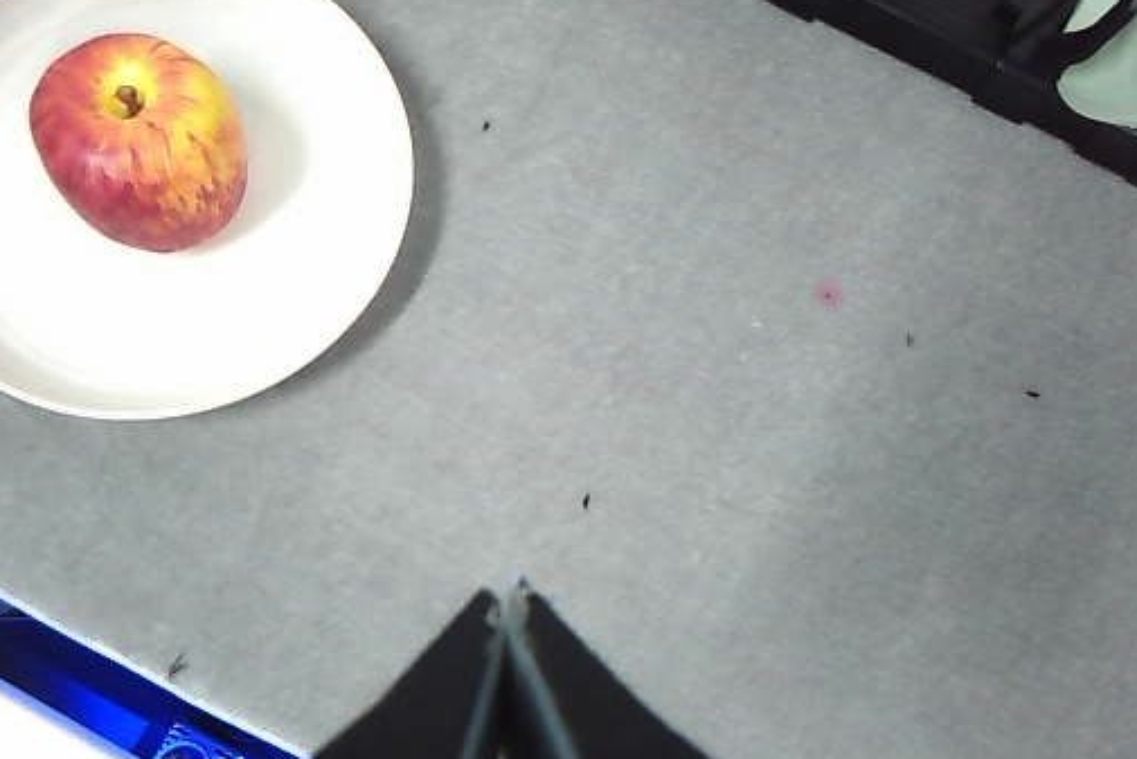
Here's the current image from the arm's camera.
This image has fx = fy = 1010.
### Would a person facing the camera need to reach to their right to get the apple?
Yes

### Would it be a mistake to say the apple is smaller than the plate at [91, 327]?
No

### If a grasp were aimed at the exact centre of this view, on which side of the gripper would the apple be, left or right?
Left

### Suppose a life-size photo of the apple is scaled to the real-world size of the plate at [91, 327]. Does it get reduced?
No

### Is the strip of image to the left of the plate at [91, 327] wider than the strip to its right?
No

